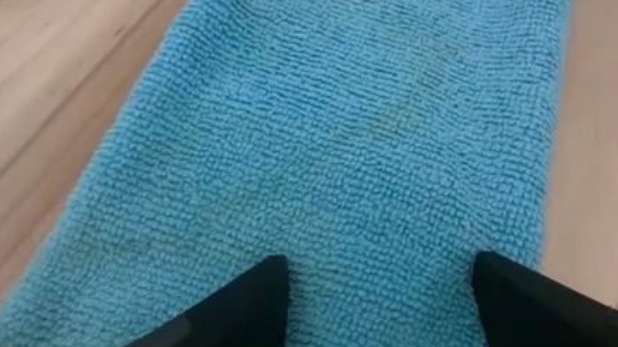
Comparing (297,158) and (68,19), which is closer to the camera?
(297,158)

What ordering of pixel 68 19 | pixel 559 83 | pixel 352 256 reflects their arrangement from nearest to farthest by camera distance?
pixel 352 256, pixel 559 83, pixel 68 19

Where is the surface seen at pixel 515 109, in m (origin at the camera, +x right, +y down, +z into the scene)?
(0.057, -0.018, 0.122)

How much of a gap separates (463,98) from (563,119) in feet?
0.101

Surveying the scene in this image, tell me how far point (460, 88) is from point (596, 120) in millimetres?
41

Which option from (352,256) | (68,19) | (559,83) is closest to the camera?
(352,256)

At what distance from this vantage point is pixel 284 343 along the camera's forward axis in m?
0.098

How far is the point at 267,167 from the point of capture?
12.0 cm

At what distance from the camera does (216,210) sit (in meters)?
0.116

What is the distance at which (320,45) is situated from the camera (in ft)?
0.447

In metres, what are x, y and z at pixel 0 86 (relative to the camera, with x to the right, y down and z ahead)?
(-0.098, -0.027, 0.152)

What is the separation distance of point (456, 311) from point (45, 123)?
0.426ft

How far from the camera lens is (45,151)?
139mm

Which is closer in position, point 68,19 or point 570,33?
point 570,33

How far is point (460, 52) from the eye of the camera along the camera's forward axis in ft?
0.436

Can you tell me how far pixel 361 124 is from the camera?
12.4 cm

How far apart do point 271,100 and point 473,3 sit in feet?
0.233

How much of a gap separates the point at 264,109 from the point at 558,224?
8.3cm

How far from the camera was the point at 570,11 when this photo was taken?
0.464ft

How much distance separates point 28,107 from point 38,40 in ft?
0.093

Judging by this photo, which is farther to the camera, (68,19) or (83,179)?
(68,19)

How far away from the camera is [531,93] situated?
0.124m

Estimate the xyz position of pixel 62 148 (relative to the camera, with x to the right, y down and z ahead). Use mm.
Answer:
(-72, -7, 139)
